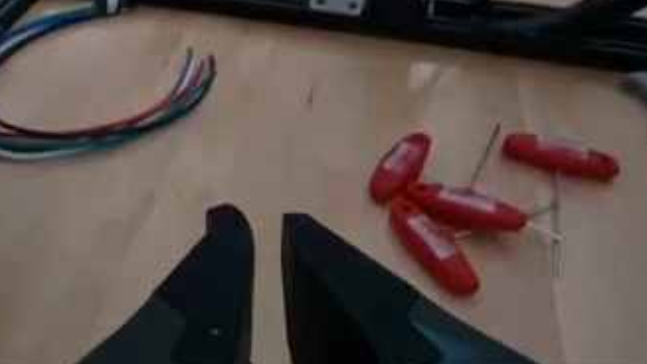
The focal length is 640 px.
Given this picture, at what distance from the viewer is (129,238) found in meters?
0.406

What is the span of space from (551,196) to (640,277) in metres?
0.075

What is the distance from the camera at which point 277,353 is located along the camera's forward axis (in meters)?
0.364

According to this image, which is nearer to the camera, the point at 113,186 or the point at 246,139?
the point at 113,186

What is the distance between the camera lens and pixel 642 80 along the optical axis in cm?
58.3

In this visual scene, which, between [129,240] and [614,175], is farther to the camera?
[614,175]

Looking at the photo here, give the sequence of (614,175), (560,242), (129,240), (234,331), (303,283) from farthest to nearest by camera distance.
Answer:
(614,175)
(560,242)
(129,240)
(303,283)
(234,331)

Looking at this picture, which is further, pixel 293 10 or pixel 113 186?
pixel 293 10

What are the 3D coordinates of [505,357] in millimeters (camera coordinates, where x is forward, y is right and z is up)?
(68, 17, -17)

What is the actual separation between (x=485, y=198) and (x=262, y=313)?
0.167m

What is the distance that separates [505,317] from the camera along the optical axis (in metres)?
0.403

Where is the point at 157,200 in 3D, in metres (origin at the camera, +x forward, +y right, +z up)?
(0.434, -0.115, -0.013)

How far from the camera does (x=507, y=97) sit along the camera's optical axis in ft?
1.850

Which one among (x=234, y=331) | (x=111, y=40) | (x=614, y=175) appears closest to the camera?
(x=234, y=331)

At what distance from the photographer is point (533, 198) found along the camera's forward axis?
0.479m

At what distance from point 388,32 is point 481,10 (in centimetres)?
8.9

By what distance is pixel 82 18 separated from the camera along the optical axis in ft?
1.924

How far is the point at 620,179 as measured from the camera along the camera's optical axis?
1.656 feet

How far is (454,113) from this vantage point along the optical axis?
0.543m

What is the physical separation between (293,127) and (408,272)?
0.153 m

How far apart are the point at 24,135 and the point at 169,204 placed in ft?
0.422

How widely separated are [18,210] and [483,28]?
0.432 m

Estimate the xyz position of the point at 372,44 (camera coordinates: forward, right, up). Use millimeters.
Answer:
(608, 44, 129)
